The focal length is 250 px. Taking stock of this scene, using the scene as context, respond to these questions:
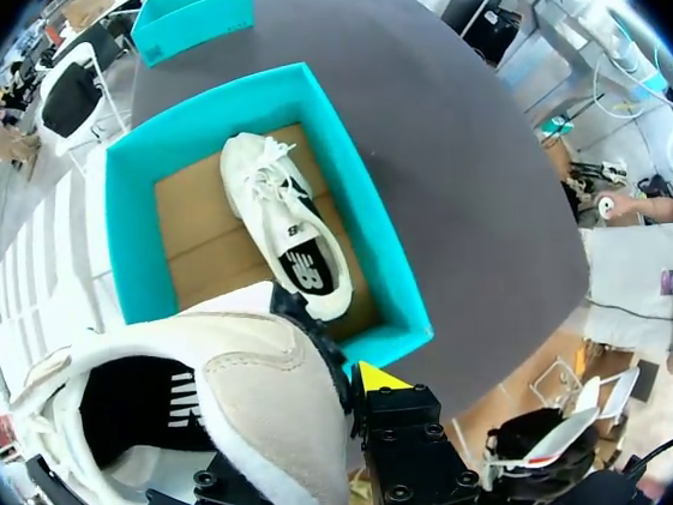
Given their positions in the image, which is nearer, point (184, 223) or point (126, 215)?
point (126, 215)

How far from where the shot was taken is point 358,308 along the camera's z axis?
14.23 inches

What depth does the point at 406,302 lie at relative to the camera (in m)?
0.256

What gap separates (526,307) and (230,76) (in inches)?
30.87

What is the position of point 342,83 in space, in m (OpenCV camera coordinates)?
(0.012, -0.344, 0.432)

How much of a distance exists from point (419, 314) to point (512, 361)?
0.355 metres

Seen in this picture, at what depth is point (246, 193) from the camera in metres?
0.277

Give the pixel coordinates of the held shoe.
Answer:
[262, 406]

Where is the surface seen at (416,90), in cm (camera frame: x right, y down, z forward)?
(17.5, -35.9, 45.6)

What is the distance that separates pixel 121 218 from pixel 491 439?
4.328 ft

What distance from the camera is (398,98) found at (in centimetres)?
44.3

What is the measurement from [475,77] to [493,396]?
1.598 metres

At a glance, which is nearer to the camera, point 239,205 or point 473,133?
point 239,205

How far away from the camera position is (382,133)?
0.422 metres

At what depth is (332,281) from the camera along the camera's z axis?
32.2 centimetres

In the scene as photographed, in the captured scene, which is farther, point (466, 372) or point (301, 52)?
point (301, 52)

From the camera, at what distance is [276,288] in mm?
121

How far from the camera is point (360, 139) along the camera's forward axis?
0.413 metres
